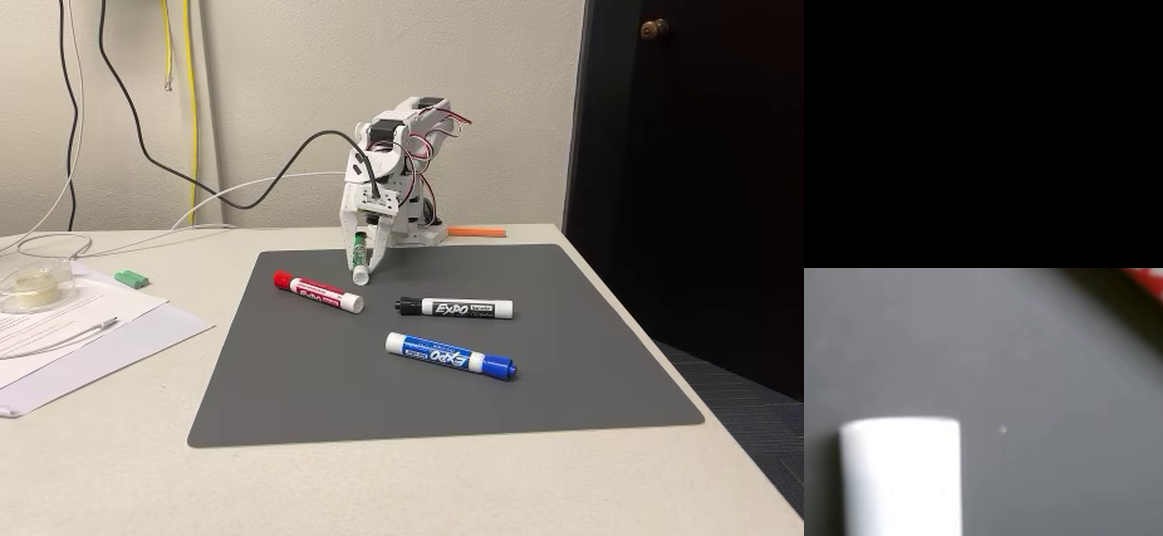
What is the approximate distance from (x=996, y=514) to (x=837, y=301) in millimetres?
55

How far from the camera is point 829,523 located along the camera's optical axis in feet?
0.307

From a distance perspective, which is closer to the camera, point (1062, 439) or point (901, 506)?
point (901, 506)

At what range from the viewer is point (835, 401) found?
3.57 inches

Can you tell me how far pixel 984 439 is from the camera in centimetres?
10.0

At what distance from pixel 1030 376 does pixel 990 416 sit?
0.039 feet

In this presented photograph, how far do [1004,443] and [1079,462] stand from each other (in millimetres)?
17

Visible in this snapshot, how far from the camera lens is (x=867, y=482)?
0.077 metres

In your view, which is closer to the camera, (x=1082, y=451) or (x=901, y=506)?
(x=901, y=506)

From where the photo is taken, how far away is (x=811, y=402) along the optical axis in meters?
0.089

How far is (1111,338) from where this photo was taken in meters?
0.108

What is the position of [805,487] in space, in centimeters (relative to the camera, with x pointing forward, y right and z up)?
(9.1, -3.5, -1.7)

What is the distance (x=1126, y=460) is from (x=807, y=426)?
0.069 meters

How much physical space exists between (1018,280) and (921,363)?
2.7 centimetres

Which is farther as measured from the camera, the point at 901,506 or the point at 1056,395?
the point at 1056,395

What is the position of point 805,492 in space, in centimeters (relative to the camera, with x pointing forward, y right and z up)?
(9.1, -3.5, -1.8)

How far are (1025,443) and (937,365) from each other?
25 millimetres

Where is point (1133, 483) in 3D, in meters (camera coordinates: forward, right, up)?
(0.111, 0.032, -0.018)

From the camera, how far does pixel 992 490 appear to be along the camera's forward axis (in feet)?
0.331

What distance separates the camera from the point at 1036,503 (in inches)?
4.10

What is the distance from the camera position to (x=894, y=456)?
0.251 feet
